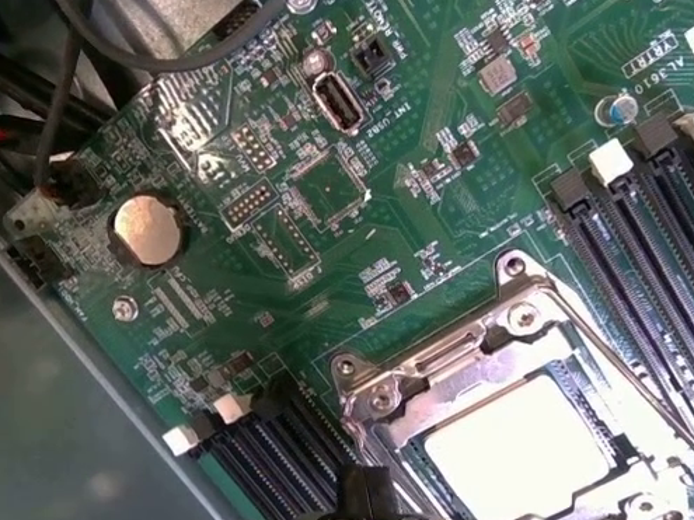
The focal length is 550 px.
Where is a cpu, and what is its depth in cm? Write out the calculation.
Pixel: (518, 439)
Edges: (460, 496), (578, 415)
Size in the image = sqrt((578 - 460)^2 + (496 - 415)^2) = 143 px
Actual size: about 4.2 cm
Distance = focal length * actual size / size in the image = 550 * 4.2 / 143 = 16.2 cm
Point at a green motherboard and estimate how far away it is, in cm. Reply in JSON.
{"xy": [337, 180], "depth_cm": 15.0}
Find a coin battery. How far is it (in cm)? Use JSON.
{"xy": [147, 230], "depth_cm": 15.7}
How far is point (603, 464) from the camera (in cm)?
15.9
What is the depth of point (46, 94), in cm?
16.1
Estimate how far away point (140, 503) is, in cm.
18.4
